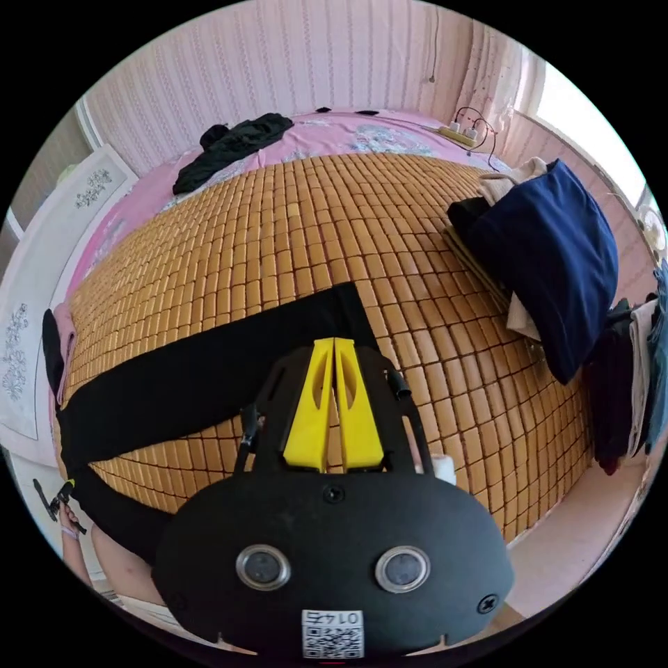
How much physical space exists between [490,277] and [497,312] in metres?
0.046

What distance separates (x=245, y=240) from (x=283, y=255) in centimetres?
8.2

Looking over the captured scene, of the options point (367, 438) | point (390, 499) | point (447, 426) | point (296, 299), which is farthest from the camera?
point (296, 299)

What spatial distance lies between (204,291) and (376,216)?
282mm

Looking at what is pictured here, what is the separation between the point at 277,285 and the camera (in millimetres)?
235

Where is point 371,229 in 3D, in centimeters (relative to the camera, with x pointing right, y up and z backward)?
(5.3, 15.7, -25.2)

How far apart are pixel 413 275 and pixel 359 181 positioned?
24.0 cm

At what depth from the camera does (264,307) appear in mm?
225

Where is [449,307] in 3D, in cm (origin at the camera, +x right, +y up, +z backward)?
(13.6, 3.9, -20.7)

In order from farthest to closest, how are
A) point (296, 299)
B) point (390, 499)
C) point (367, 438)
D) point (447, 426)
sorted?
point (296, 299) > point (447, 426) > point (367, 438) > point (390, 499)

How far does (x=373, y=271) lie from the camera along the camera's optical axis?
228mm

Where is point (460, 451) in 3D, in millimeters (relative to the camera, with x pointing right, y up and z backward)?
(126, -113, -154)

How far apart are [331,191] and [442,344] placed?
311 mm

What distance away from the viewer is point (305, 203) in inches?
11.06

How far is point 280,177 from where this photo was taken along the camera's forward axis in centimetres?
32.6

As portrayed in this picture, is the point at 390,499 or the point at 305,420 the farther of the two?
the point at 305,420

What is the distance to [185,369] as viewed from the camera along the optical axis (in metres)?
0.195

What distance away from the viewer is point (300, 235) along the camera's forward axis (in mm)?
255

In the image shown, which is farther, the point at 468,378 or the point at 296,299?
the point at 296,299

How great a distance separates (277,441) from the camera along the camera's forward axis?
0.200 ft

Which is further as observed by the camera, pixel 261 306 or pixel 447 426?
pixel 261 306

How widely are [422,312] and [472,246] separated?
0.371ft

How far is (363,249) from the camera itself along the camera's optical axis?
9.41 inches
